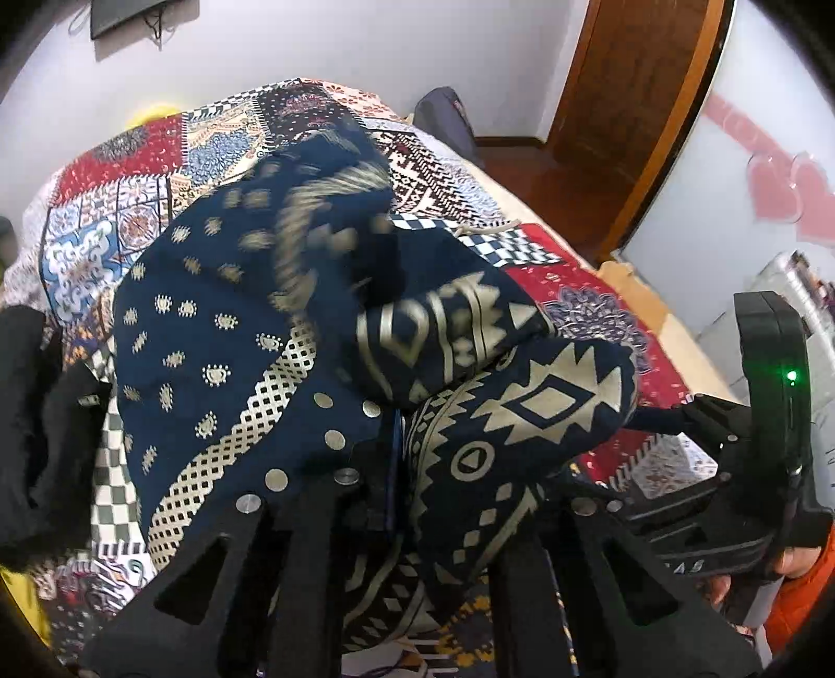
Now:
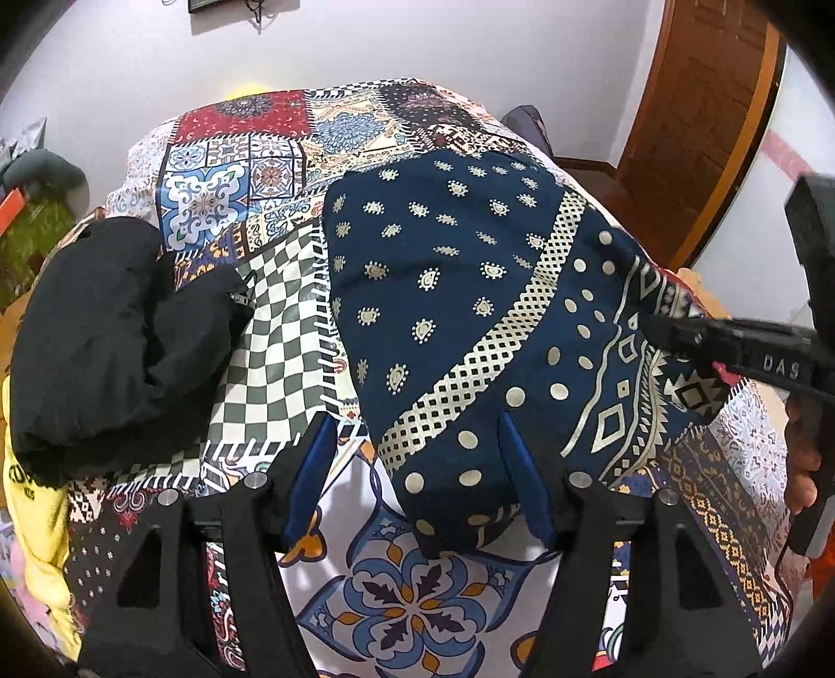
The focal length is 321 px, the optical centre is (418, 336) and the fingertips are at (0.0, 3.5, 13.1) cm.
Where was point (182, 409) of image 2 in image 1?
[76, 508]
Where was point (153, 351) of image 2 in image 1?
[35, 465]
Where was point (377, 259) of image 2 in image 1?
[128, 383]
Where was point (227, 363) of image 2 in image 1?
[92, 465]
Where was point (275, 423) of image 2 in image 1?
[133, 524]
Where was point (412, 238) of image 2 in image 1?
[154, 347]
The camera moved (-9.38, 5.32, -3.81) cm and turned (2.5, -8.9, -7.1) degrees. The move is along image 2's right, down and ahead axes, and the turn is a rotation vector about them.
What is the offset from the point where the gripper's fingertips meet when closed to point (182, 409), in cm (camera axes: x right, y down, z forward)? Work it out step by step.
Match in image 1: (76, 508)
Lens distortion: too large to triangulate
Depth ~ 15.4 cm
Right of the camera ~ -14.4 cm
Down from the camera ~ 4.5 cm
From the fingertips = (right, down, depth) - fingertips = (-14.4, 4.5, 15.4) - (0.0, 3.5, 13.1) = (-14.4, 1.0, 2.3) cm
Between the fingers? no
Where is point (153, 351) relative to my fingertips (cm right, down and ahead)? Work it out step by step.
Match in image 1: (35, 465)
Lens distortion: too large to triangulate
Depth ~ 15.3 cm
Right of the camera ~ -17.0 cm
Down from the camera ~ 1.0 cm
From the fingertips = (right, down, depth) - fingertips = (-17.0, 1.0, 15.3) - (0.0, 3.5, 13.1) = (-17.0, -2.5, 2.2) cm
Between the fingers? no
